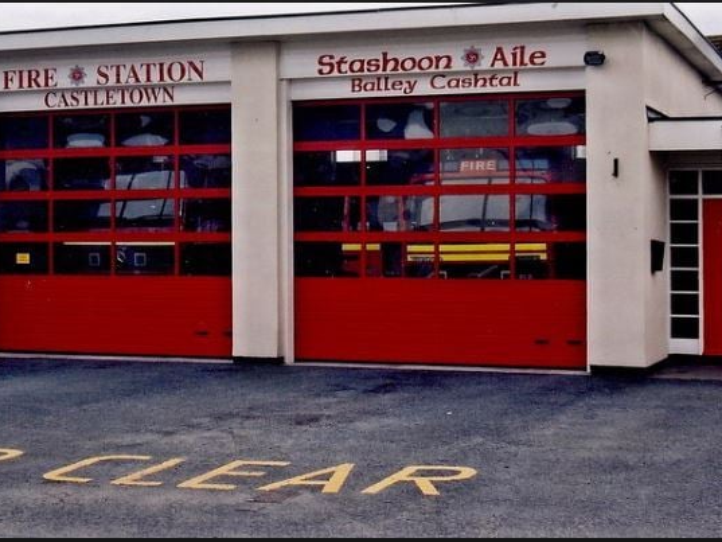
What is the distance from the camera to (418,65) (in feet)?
47.4

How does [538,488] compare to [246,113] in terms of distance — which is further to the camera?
[246,113]

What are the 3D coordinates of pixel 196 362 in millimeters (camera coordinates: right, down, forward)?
(-2070, 1154, 15189)

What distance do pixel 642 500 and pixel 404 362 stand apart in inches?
302

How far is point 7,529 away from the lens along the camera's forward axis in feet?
21.0

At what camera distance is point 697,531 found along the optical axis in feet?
20.8

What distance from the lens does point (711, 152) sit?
14428 millimetres

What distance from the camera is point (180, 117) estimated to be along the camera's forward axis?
15528mm

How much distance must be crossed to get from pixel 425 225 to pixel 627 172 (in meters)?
2.51

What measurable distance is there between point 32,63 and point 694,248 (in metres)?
9.01

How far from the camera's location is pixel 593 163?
13.9 m

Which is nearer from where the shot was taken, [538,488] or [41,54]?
[538,488]

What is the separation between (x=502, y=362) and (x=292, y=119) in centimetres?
401

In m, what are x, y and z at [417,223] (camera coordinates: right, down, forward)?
(0.69, -0.57, 14.65)

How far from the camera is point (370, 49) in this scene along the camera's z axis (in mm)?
14625

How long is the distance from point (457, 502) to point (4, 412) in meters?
5.35

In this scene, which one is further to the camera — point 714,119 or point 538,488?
point 714,119

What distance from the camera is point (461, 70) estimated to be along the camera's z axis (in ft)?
47.0

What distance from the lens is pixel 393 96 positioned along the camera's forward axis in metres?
14.7

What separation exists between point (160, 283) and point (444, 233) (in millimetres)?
3827

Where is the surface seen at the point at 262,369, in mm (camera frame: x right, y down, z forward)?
(-1185, 1185, 14523)
